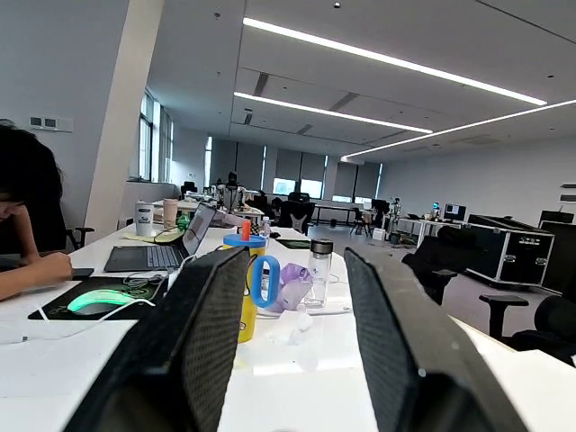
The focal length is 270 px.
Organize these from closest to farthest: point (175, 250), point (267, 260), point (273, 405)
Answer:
point (273, 405)
point (267, 260)
point (175, 250)

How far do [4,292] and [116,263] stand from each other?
12.99 inches

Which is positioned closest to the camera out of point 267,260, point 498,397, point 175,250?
point 498,397

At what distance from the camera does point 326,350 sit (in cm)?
54.2

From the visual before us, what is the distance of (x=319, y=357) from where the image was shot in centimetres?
51.5

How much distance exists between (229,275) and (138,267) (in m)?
0.948

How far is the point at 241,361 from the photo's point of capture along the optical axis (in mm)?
482

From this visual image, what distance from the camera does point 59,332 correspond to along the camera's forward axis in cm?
50.8

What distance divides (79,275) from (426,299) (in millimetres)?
943

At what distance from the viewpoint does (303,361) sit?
0.500 metres

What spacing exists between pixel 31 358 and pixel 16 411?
12.6 cm

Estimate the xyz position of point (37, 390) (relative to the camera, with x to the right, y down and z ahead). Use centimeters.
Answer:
(-35.0, 21.1, 36.5)

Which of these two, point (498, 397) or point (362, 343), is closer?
point (498, 397)

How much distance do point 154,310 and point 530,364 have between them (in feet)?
2.497

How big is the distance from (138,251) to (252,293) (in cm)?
76.7

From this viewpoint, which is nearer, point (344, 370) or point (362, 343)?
point (362, 343)

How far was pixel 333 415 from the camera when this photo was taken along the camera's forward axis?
0.381 metres

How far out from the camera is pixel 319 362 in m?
0.501

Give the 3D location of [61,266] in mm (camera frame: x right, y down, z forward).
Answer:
(-597, 81, 702)

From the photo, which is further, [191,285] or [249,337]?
[249,337]

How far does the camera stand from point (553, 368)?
0.546 m

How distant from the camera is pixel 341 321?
672 mm

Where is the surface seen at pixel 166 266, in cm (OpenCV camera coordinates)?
(-43.0, 10.7, 92.6)
